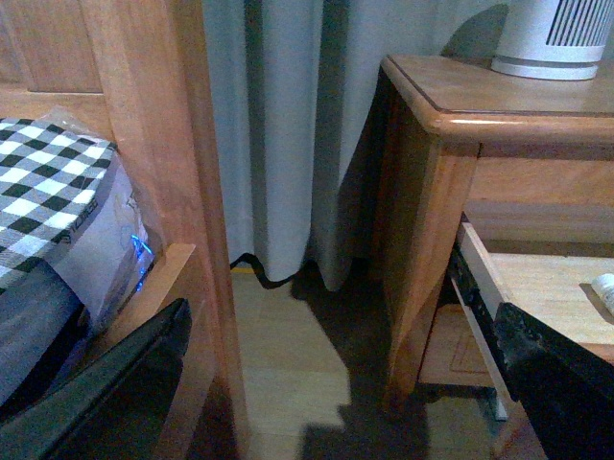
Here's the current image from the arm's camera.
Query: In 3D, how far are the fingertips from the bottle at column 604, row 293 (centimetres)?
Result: 37.6 cm.
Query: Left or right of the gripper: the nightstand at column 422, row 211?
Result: It's right for the nightstand at column 422, row 211.
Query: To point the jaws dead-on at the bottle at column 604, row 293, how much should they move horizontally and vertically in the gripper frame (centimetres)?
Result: The in-plane displacement from the gripper axis to the bottle at column 604, row 293 amounts to 27.3 cm right and 15.7 cm down.
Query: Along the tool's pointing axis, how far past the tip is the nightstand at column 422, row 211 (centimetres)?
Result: 29.3 cm forward.
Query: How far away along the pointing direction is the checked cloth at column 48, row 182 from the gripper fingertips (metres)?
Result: 0.134 m.
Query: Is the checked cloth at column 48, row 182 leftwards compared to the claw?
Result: yes
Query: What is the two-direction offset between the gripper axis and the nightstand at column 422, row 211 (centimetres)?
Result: Move the gripper 11.7 cm right and 11.4 cm down.
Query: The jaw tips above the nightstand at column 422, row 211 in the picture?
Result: No.
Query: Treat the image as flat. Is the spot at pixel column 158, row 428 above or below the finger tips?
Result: In the image, the spot at pixel column 158, row 428 is below the finger tips.
